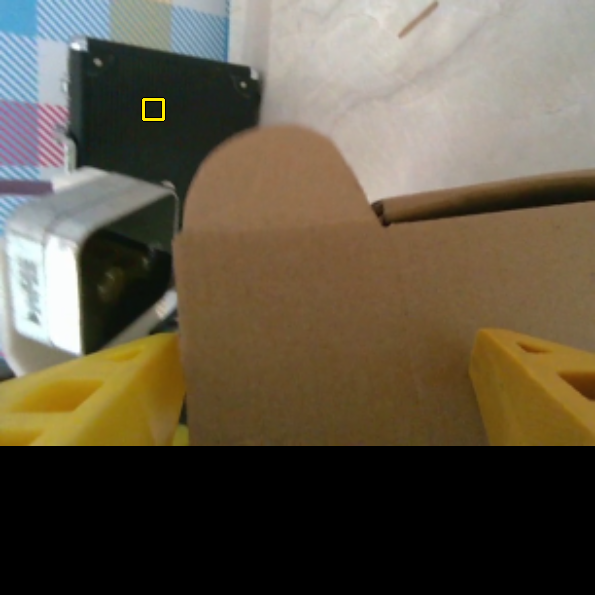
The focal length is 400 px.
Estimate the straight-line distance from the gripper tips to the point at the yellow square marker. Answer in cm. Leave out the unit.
42.2
